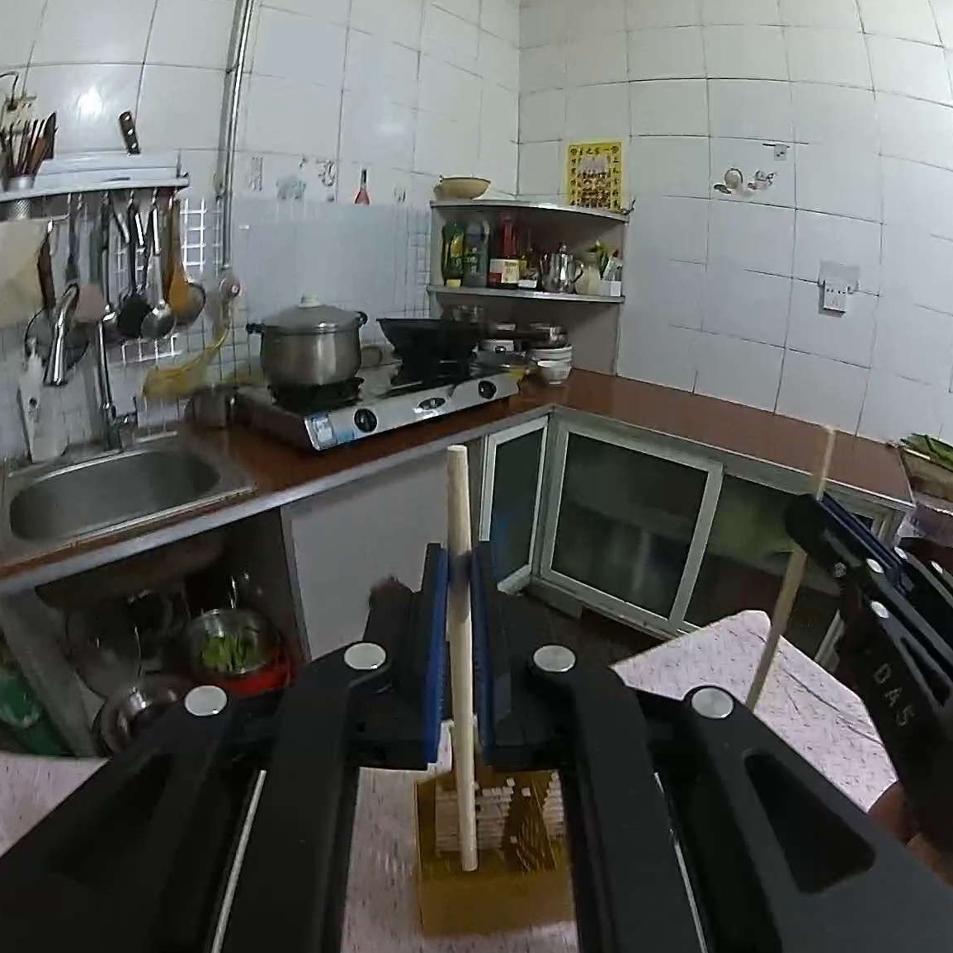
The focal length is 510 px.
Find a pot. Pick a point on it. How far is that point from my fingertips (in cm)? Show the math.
Where the fingertips would meet: at (455, 567), depth: about 13.1 cm
Pot: at (313, 342), depth: about 109.1 cm
Ahead = object depth - fingertip depth = 109.1 - 13.1 = 96.0 cm
Right of the fingertips: about -31.9 cm
Down from the fingertips: about -24.1 cm
Straight-line distance = sqrt(ahead^2 + right^2 + down^2) = sqrt(96.0^2 + (-31.9)^2 + (-24.1)^2) = 104.0 cm
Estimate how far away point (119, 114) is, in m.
0.877
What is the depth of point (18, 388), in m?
0.866
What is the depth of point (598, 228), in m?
1.829
